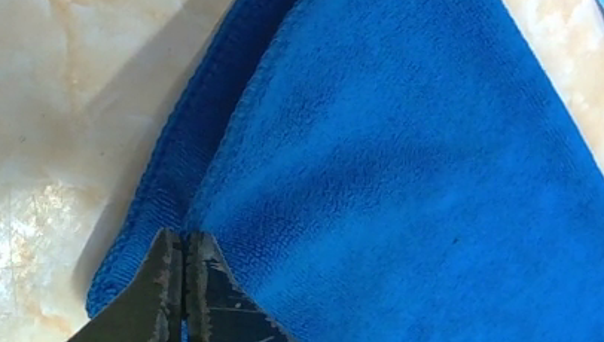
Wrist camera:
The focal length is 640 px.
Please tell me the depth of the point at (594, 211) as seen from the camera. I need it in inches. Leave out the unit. 11.8
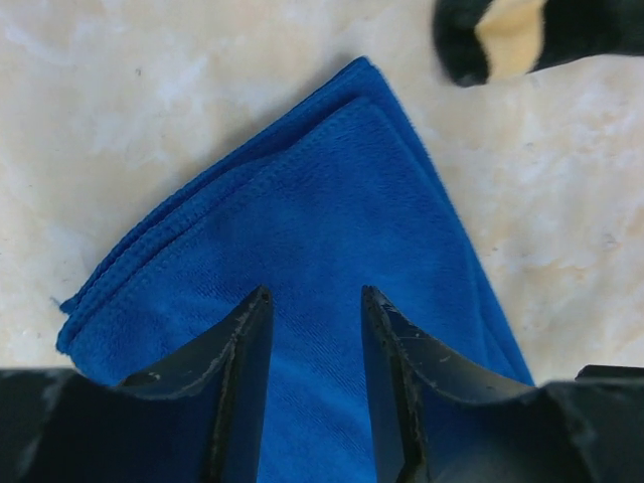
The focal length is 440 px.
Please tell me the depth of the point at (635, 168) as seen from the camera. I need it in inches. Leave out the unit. 10.1
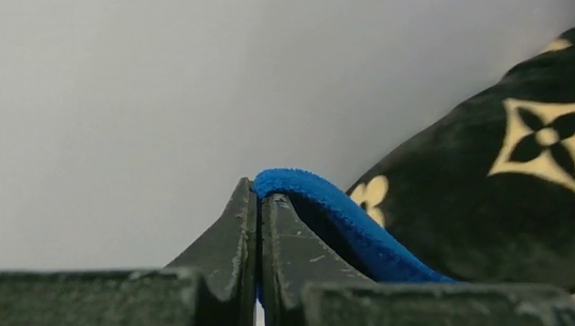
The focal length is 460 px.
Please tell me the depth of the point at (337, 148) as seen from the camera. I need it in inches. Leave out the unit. 29.4
